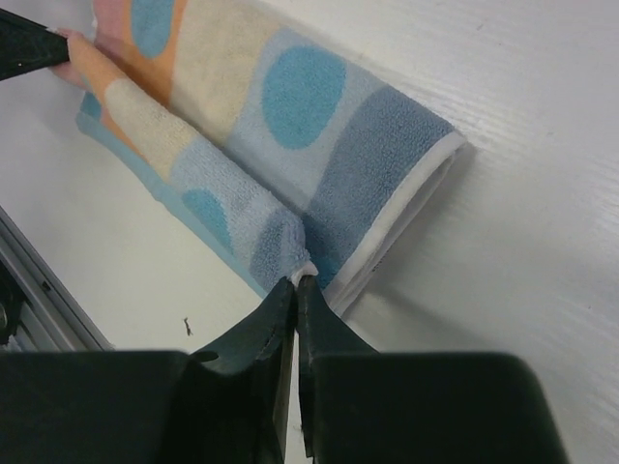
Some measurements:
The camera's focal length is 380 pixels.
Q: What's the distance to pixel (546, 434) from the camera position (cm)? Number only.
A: 3.0
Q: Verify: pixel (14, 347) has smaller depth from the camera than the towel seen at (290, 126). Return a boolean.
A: False
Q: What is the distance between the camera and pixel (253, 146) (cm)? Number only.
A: 19.1
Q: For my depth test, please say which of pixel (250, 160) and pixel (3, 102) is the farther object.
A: pixel (3, 102)
